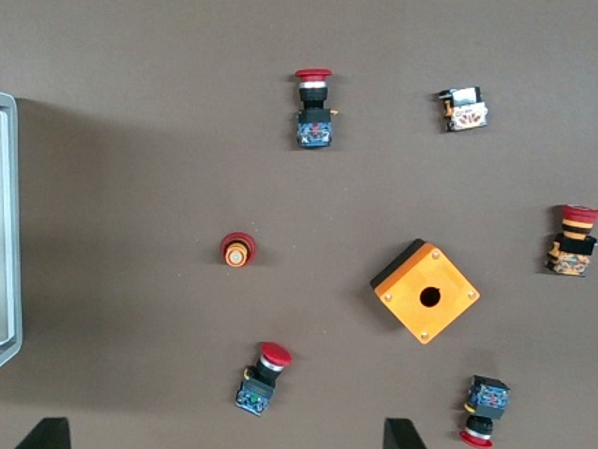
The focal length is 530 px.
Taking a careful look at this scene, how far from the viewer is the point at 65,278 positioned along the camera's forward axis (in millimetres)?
587

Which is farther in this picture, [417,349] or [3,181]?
[417,349]

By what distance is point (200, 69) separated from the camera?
1.852 ft

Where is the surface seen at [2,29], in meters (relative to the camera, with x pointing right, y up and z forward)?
(-0.310, 0.203, 0.547)

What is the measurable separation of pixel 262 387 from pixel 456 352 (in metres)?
0.23

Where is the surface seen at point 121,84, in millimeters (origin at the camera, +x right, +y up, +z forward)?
(-189, 148, 562)

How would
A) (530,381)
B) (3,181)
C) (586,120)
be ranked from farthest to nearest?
1. (530,381)
2. (586,120)
3. (3,181)

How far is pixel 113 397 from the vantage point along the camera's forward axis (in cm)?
60.9

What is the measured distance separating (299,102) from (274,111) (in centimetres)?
2.8

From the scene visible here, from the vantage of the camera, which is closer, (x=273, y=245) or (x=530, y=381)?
(x=273, y=245)

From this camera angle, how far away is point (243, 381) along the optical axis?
1.945 feet

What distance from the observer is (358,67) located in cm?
57.3

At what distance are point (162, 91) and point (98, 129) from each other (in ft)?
0.27

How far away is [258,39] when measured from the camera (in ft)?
1.85

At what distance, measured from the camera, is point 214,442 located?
62.4cm

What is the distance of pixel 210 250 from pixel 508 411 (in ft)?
1.32

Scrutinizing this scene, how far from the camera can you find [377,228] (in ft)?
1.96

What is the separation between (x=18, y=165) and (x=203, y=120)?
0.21 metres

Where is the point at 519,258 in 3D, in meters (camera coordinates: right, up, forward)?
(0.248, -0.040, 0.612)

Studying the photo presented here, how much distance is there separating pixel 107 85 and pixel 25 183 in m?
0.14

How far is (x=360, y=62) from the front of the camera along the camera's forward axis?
573 millimetres

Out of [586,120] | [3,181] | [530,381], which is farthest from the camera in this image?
[530,381]

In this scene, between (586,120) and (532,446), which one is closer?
(586,120)
